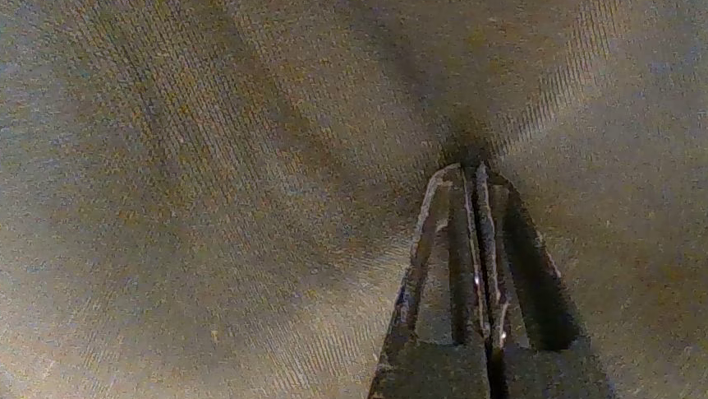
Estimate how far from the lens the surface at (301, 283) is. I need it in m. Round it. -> I'd say 0.14 metres.
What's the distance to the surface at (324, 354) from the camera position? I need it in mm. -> 146 millimetres or so.
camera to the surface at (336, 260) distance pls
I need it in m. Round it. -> Its depth is about 0.14 metres.
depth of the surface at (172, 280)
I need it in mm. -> Around 153 millimetres.
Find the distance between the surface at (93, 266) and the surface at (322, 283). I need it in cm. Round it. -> Close to 6 centimetres.
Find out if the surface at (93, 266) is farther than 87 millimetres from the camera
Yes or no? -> Yes
